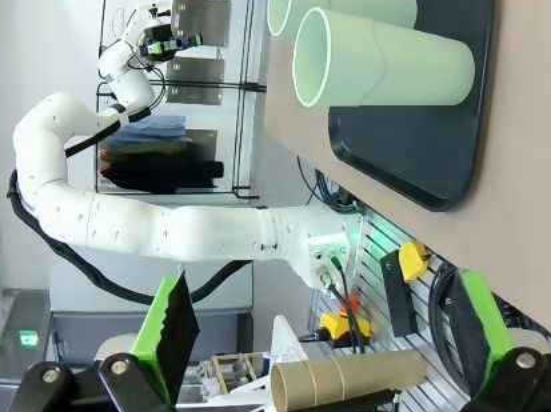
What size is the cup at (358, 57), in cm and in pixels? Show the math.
True span: about 17.3 cm
Edges: (292, 57), (472, 57)
Span in pixels = 472 - 292 = 180 px
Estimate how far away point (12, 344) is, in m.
3.73
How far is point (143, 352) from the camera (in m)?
0.10
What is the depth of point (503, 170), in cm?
40.9
